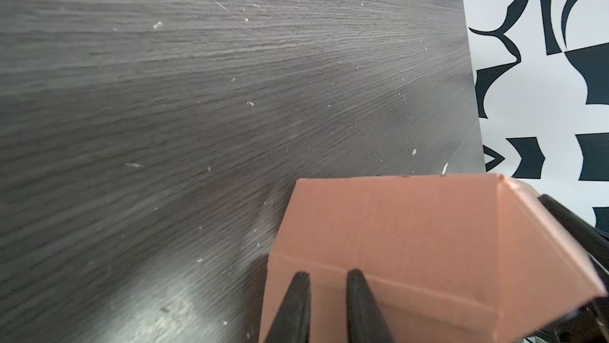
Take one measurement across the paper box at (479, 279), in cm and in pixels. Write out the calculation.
Real size ≈ 11.5 cm
Edges: (267, 279), (599, 279)
Size in pixels = 599 − 267 = 332 px
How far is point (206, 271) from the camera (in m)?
0.124
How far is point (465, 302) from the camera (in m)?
0.076
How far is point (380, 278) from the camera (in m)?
0.089
